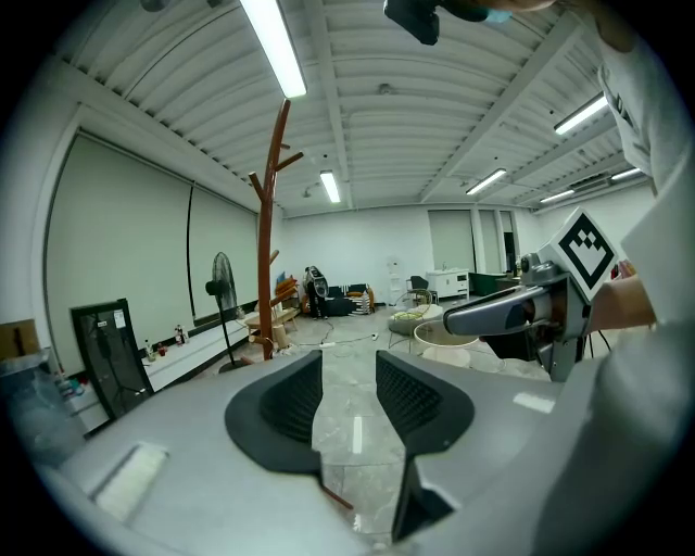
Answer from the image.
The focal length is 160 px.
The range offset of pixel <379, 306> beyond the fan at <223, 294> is 2.5 metres.
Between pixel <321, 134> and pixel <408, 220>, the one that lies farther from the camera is pixel <408, 220>.
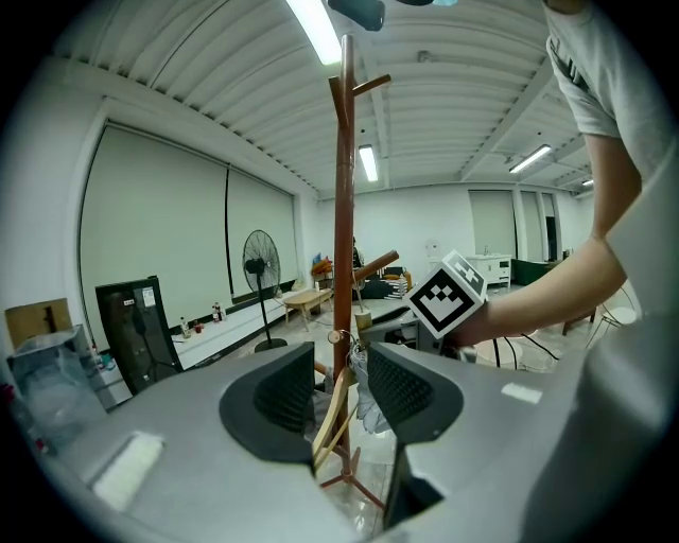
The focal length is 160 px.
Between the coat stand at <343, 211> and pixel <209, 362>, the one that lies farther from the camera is pixel <209, 362>.
